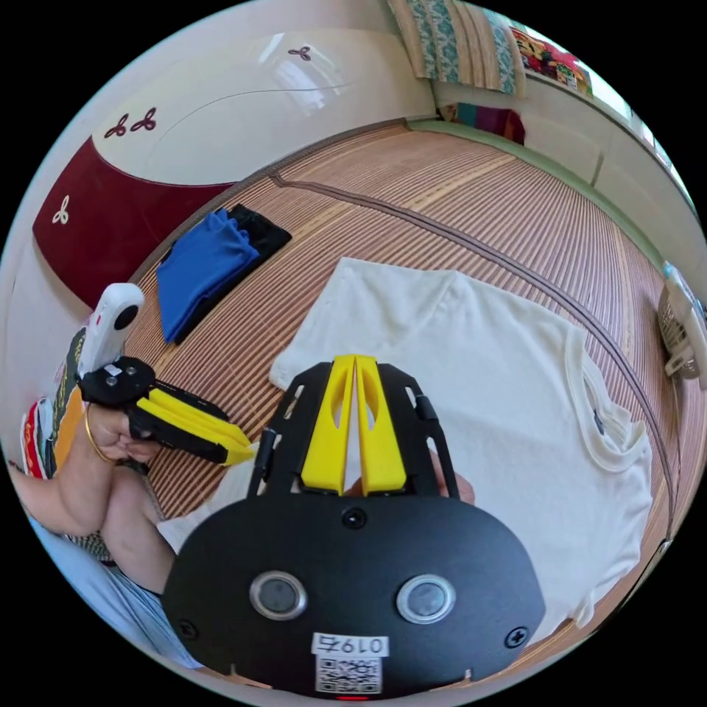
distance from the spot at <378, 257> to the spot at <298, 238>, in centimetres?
Straight line: 19.8 centimetres.

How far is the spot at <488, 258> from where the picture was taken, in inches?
Roughly 11.0 inches.

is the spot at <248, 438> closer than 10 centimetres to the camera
no

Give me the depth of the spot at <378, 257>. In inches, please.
The spot at <378, 257> sits about 12.6 inches away.

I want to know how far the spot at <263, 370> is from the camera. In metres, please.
Estimated at 0.280 metres.

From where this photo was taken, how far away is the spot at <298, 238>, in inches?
15.5 inches from the camera.

